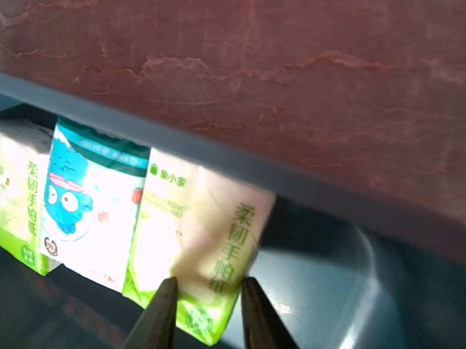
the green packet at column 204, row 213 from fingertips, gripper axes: 0.1 cm to the left, then 3.5 cm up, then 0.6 cm forward.
